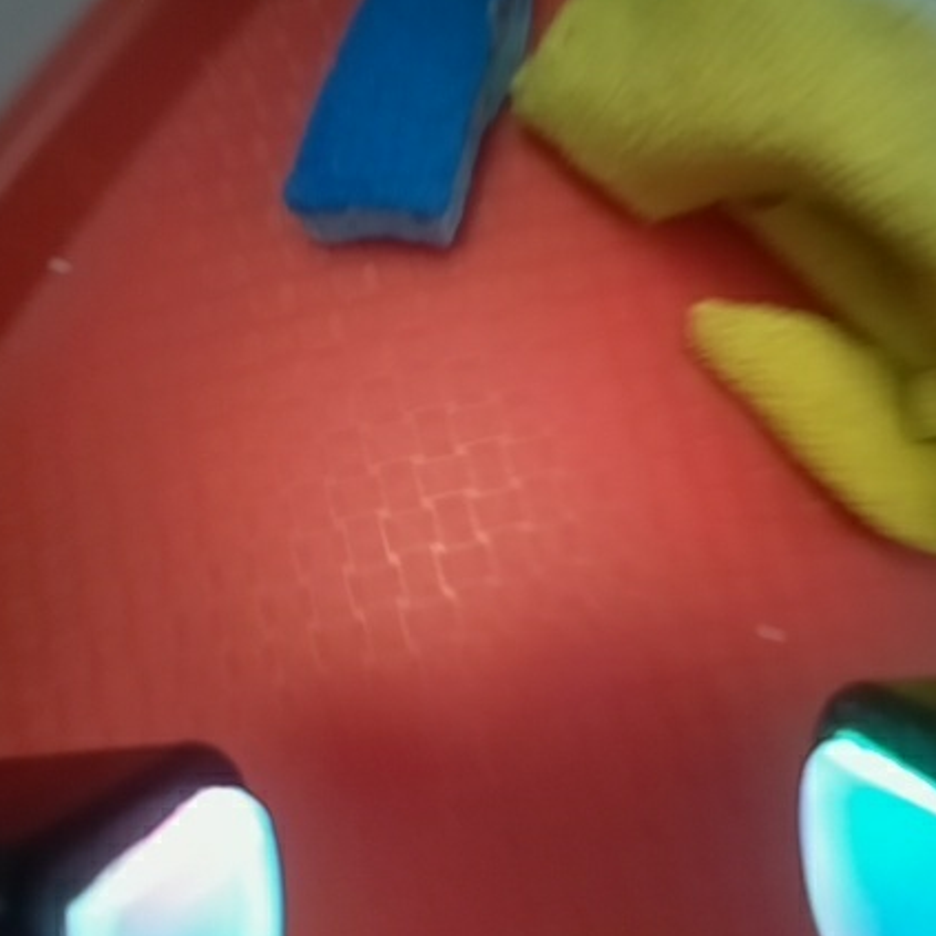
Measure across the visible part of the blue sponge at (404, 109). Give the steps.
Physical size ≈ 3.1 cm
Edges: (325, 79), (481, 138)
Apparent size = sqrt((481 - 325)^2 + (138 - 79)^2) = 167 px
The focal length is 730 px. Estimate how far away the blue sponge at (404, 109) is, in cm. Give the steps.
Depth = focal length * physical size / apparent size = 730 * 3.1 / 167 = 13.6 cm
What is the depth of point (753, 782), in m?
0.134
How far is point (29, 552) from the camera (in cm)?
13.0
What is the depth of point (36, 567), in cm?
13.0
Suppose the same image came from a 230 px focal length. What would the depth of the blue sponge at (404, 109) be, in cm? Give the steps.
Depth = focal length * physical size / apparent size = 230 * 3.1 / 167 = 4.3 cm
